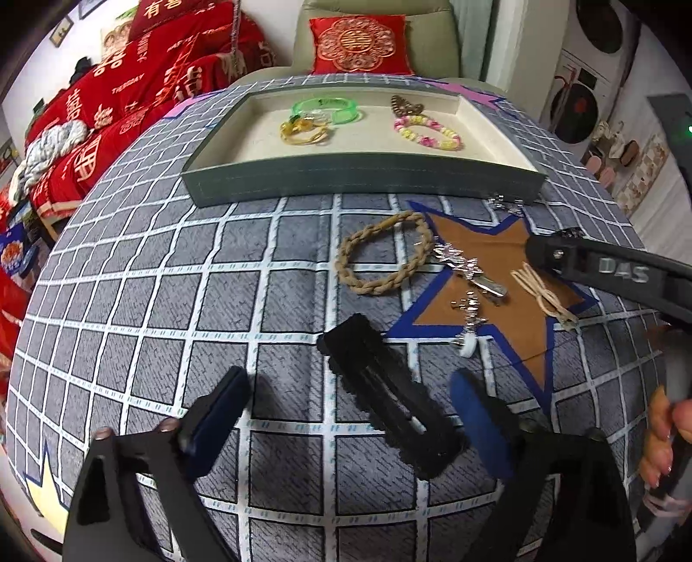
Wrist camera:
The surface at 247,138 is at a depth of 9.4 inches.
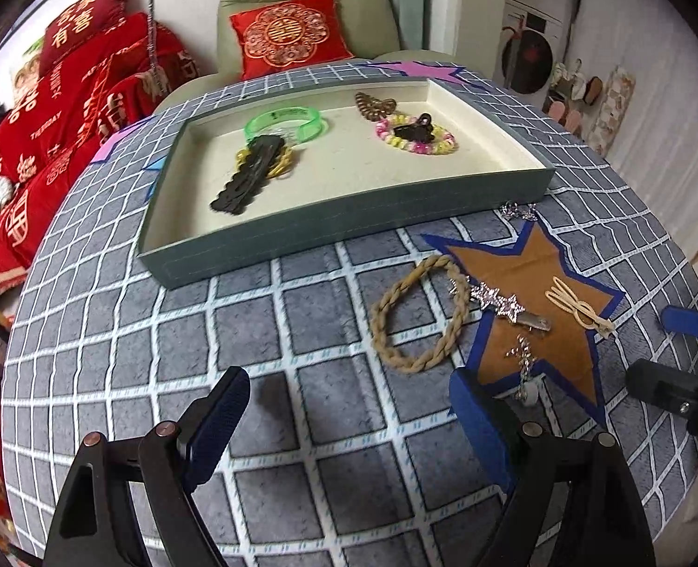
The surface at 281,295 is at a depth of 5.9 inches.
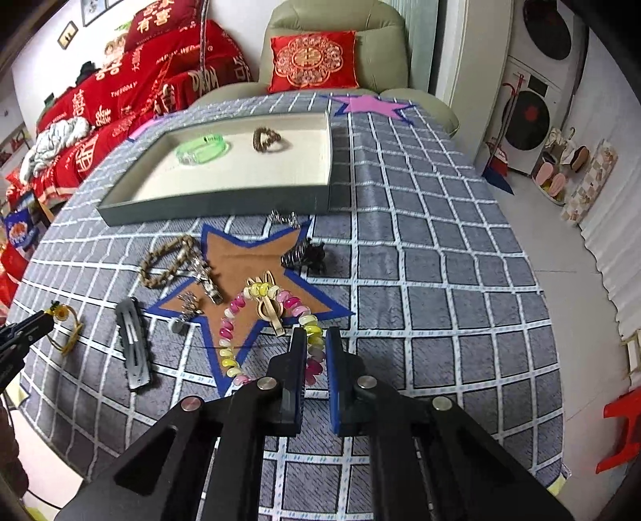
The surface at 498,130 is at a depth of 39.7 inches.
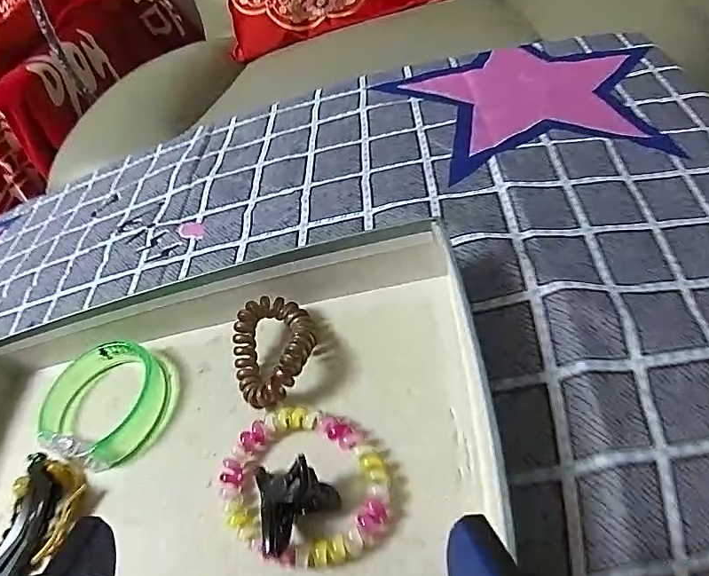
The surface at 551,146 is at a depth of 12.6 inches.
